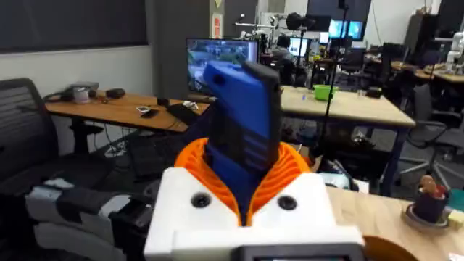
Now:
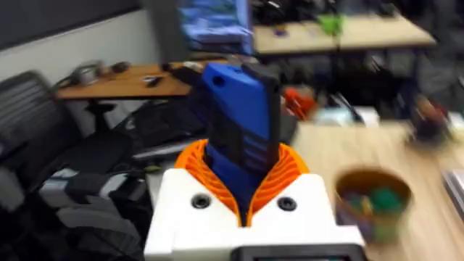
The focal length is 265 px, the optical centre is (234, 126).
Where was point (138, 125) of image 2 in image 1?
[130, 151]
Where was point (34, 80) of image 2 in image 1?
[25, 88]
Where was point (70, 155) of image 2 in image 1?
[40, 173]
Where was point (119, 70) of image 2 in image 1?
[115, 96]
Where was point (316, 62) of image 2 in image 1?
[304, 125]
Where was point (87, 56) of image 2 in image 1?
[85, 76]
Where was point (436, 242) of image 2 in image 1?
out of view
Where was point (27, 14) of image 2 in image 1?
[39, 26]
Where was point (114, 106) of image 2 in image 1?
[101, 129]
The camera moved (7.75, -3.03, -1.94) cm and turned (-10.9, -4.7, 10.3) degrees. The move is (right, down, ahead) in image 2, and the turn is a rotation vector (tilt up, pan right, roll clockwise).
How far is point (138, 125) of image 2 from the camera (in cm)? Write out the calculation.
Same point in image 1: (130, 151)
Lens distortion: small
Corrected for the turn = (130, 151) rotated by (10.9, 4.7, -10.3) degrees = (156, 116)
Parallax in x = 156 − 138 = 18 px
Pixels from centre = 156 − 234 = -78 px
Depth = (focal length × move right − pixels from centre × move ahead) / parallax = (265 × 7.75 − (-78) × (-1.94)) / 18 = (2053.75 − 151.32) / 18 = 1902.43 / 18 = 105.7 cm
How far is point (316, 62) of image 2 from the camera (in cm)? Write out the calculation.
Same point in image 1: (304, 125)
Lens distortion: small
Corrected for the turn = (304, 125) rotated by (10.9, 4.7, -10.3) degrees = (324, 58)
Parallax in x = 324 − 316 = 8 px, too small to triangulate
Depth by eye ≈ 312.3 cm
